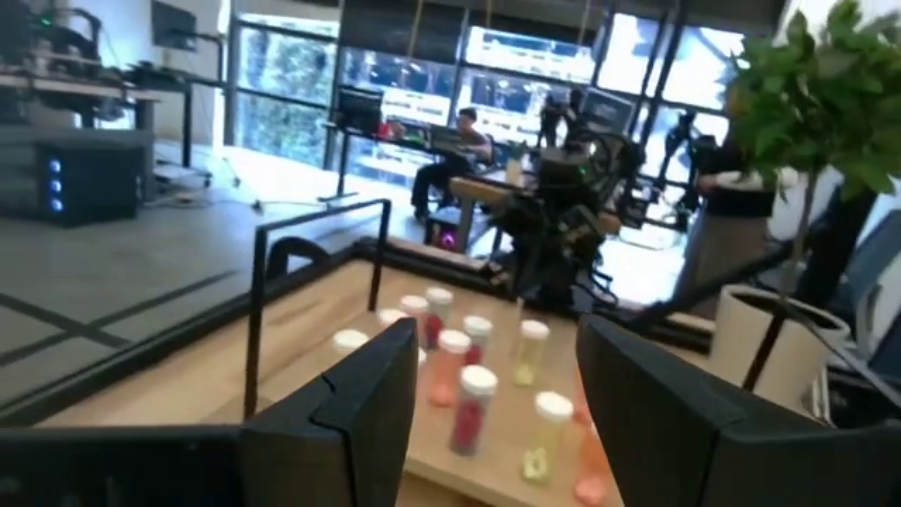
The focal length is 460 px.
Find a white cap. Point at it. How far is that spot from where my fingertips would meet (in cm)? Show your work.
Where the fingertips would meet: at (497, 337), depth ≈ 11.0 cm
White cap: at (555, 407), depth ≈ 30.7 cm
Ahead = object depth - fingertip depth = 30.7 - 11.0 = 19.7 cm
Right of the fingertips ≈ 5.8 cm
Down from the fingertips ≈ 8.2 cm
Distance = √(ahead² + right² + down²) = √(19.7² + 5.8² + 8.2²) = 22.1 cm
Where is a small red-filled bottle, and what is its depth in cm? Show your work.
Position in the image: (455, 342)
Edge pixels: (438, 406), (457, 331)
Size in the image = √((457 - 438)² + (406 - 331)²) = 77 px
Real size ≈ 6.7 cm
Distance from the camera = focal length · real size / size in the image = 460 · 6.7 / 77 = 40.0 cm
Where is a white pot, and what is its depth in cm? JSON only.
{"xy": [796, 364], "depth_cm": 51.4}
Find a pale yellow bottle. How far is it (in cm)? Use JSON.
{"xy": [532, 330], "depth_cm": 42.3}
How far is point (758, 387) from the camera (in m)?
0.536
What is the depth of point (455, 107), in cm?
381.5
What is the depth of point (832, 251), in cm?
60.5
